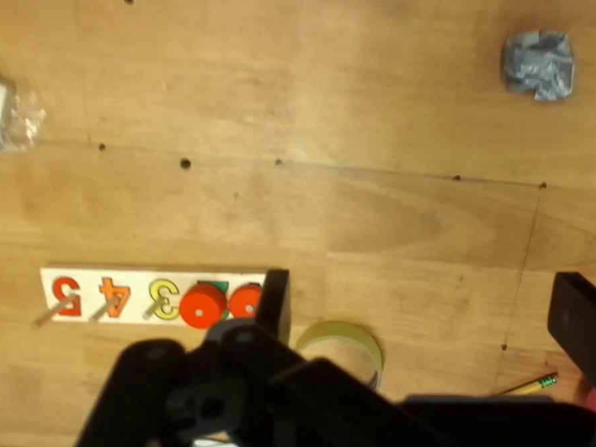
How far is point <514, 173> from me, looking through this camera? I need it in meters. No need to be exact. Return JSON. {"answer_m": 0.38}
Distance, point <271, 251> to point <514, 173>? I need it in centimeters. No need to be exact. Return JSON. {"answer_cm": 21}
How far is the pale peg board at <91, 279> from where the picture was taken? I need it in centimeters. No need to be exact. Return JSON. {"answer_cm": 46}
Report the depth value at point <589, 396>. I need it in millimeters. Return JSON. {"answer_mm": 437}
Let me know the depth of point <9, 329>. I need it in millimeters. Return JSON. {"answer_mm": 499}
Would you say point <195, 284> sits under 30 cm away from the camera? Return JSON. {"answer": false}
